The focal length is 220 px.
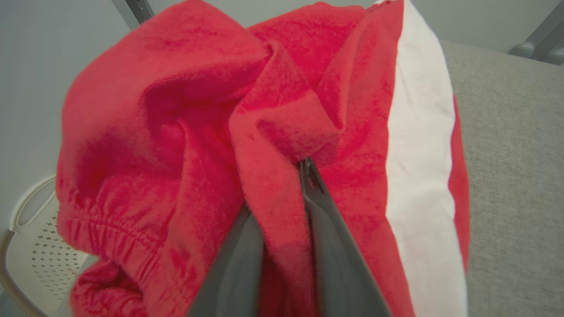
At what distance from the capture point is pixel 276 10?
0.51m

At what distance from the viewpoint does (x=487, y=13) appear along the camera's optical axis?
0.38 m

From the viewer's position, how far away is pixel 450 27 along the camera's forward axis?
42.4cm

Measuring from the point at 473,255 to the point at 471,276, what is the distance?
1.1 cm

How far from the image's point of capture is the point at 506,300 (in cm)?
10.0

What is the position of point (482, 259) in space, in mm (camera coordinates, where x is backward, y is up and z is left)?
(-110, -59, -109)

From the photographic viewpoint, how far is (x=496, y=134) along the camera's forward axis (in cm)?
14.8

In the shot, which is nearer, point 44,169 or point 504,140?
point 504,140

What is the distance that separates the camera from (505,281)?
104 millimetres

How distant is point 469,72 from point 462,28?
0.36m

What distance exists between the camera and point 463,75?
182 mm

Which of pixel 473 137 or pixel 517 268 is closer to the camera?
pixel 517 268

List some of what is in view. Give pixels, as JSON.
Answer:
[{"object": "white perforated basket", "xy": [30, 247]}, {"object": "garment", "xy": [185, 131]}]

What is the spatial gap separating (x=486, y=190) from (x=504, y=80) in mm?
120

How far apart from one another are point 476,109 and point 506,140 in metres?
0.03

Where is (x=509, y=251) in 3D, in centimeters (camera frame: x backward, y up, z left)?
(-11.1, -5.5, -12.6)

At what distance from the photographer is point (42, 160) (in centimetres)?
36.0

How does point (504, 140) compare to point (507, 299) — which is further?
point (504, 140)
